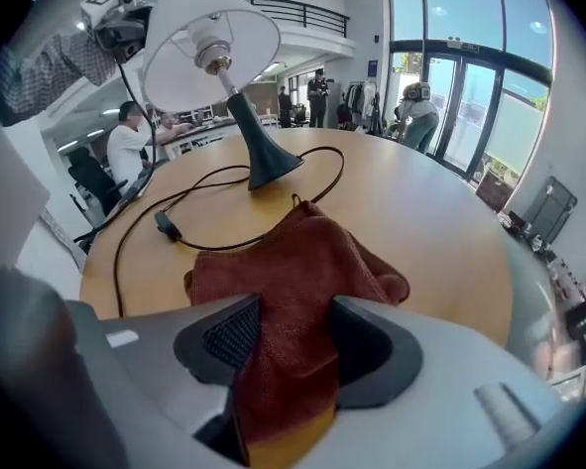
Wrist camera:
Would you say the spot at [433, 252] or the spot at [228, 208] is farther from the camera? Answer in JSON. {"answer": "spot at [228, 208]"}
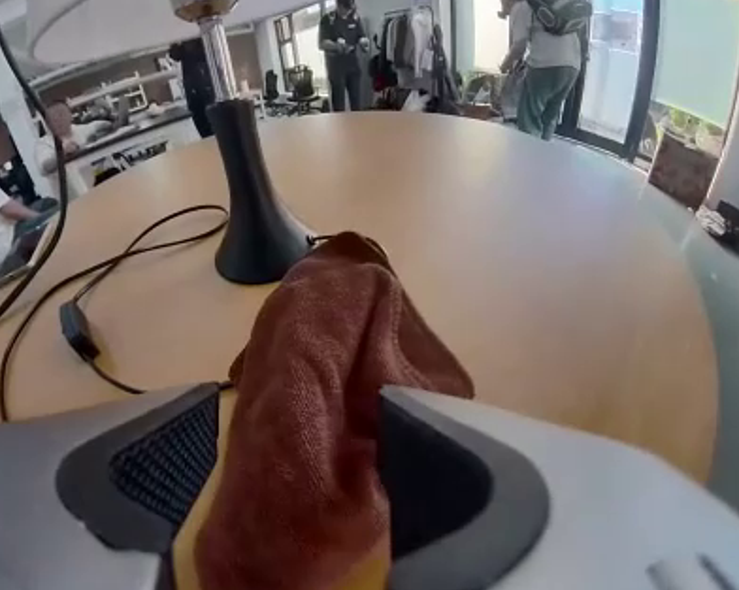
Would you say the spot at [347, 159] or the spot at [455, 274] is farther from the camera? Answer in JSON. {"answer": "spot at [347, 159]"}
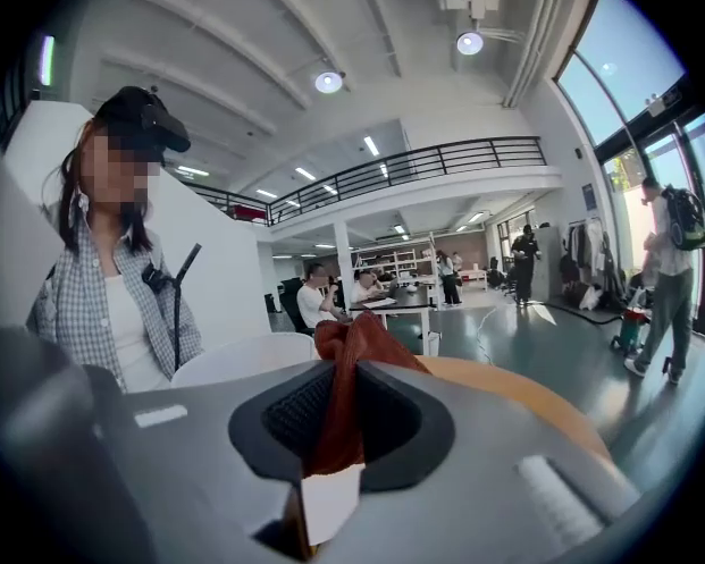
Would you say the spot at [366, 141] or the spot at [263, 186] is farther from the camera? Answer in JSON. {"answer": "spot at [263, 186]"}
